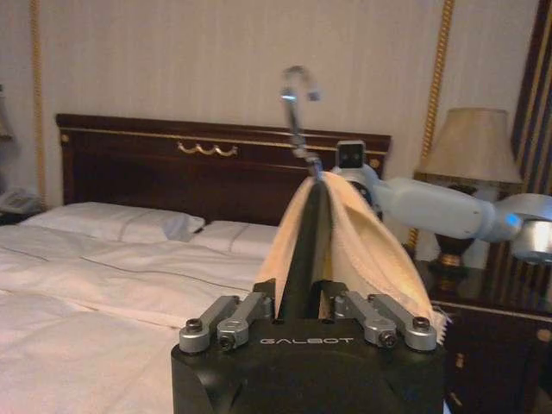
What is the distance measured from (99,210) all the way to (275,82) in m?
1.22

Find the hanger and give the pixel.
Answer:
(297, 140)

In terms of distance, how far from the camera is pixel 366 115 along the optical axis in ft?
5.86

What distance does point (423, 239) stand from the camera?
1.81 metres

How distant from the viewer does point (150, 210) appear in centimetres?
200.0

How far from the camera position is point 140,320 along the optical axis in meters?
0.90

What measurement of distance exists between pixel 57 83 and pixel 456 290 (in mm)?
2497

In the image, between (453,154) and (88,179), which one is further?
(88,179)

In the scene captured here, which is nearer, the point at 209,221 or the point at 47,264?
the point at 47,264

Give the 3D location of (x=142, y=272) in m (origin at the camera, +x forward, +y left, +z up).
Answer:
(1.093, 0.432, -0.199)

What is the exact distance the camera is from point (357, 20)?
1.72 metres

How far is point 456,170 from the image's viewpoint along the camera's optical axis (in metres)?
1.40

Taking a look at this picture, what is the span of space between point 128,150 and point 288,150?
96.4 centimetres

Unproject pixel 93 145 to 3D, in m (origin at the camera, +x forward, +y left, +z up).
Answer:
(2.061, 1.117, 0.403)

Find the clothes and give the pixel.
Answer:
(366, 246)

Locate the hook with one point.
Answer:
(291, 109)

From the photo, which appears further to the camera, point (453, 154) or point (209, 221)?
point (209, 221)

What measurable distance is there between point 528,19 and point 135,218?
214.6 cm

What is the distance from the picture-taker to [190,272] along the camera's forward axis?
1.11 m

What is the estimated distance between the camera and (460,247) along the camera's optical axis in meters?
1.51
